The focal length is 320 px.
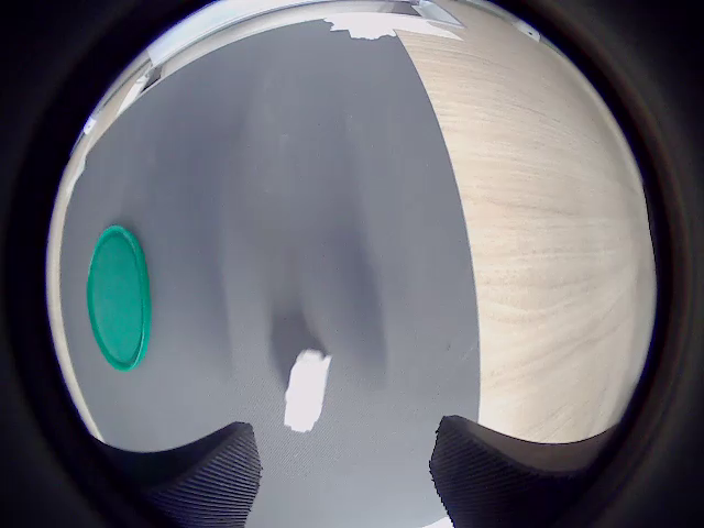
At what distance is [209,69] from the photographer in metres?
0.13

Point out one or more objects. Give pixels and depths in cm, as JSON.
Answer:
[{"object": "white terminal", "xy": [306, 389], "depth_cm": 10.7}, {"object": "grey mat", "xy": [287, 198], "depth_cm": 12.2}]

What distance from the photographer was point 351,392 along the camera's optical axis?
11.7 cm

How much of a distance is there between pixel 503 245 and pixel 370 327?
0.07m

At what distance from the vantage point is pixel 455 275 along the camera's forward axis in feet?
0.40

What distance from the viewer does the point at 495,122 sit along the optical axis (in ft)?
0.41

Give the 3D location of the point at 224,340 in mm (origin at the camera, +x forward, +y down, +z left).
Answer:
(118, 29, 55)

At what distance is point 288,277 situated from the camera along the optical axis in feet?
0.39

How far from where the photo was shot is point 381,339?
11.8 cm

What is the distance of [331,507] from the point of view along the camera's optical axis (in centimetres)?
11.1

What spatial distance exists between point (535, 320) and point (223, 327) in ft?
0.46

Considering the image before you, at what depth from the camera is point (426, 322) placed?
119 millimetres

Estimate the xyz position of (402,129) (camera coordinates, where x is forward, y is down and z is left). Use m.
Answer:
(0.125, -0.064, -0.021)

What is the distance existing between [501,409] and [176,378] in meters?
0.16

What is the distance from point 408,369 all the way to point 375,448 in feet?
0.13
